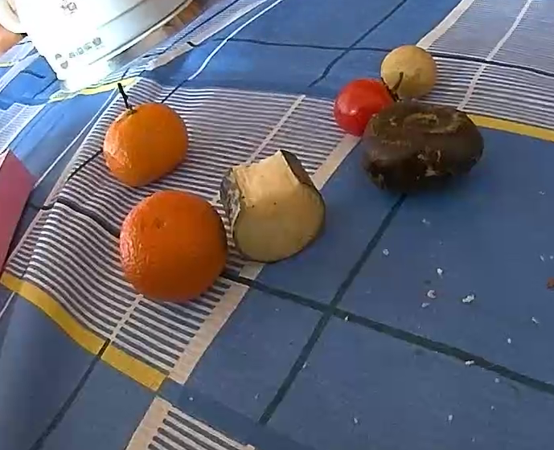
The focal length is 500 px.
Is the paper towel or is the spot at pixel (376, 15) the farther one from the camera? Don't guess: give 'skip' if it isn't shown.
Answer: skip
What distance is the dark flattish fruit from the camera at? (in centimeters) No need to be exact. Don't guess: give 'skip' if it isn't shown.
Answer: Approximately 16 cm
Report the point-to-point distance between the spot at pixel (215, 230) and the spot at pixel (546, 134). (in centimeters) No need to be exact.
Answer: Approximately 13 cm
